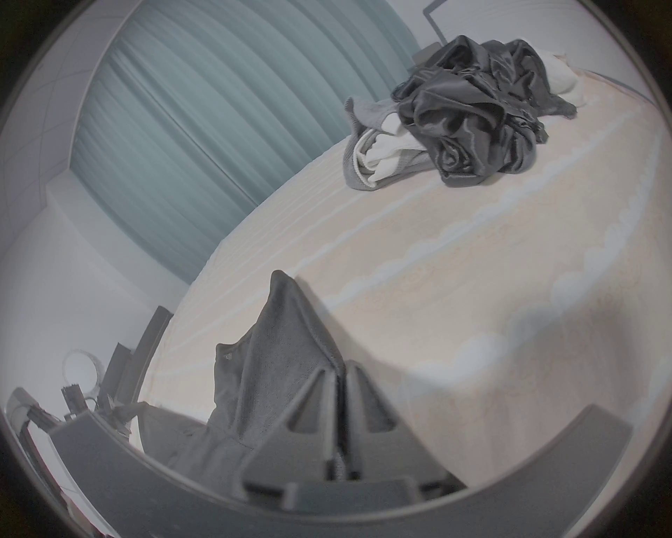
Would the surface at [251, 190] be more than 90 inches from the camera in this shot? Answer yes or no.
no
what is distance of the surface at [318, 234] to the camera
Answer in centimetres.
The surface at [318, 234] sits about 24 centimetres away.
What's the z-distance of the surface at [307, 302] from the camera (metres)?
Looks like 0.15 metres.
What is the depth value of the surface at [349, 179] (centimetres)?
The depth is 25 centimetres.
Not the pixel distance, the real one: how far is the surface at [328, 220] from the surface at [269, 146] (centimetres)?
About 125 centimetres.
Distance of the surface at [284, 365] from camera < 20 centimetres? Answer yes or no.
yes
